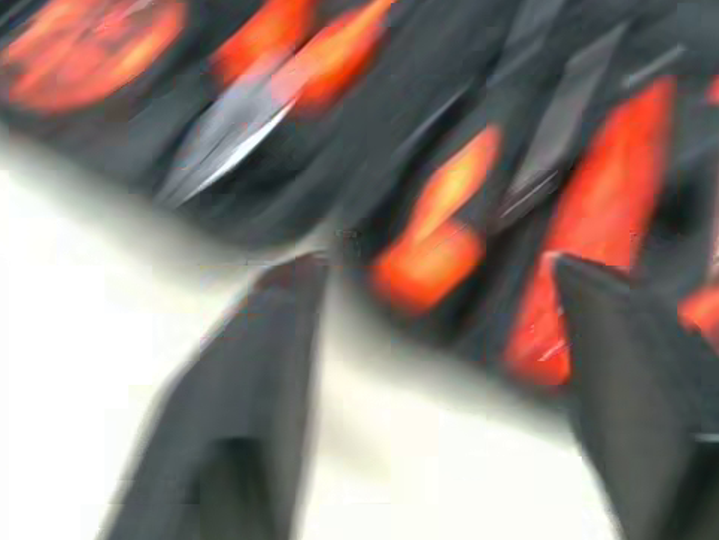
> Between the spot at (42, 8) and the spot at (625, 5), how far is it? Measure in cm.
Somewhere around 20.5 cm.
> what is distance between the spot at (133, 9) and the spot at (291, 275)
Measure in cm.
Roughly 15.0 cm.
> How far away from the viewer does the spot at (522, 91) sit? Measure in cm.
That's 18.4 cm.
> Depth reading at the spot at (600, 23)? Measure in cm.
Depth: 20.4 cm.
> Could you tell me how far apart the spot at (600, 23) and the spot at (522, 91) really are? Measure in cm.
Somewhere around 5.1 cm.
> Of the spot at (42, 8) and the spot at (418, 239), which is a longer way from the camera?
The spot at (42, 8) is the more distant one.
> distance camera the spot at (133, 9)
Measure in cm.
Around 19.4 cm.
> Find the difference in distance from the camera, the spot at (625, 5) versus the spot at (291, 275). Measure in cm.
Roughly 11.8 cm farther from the camera.
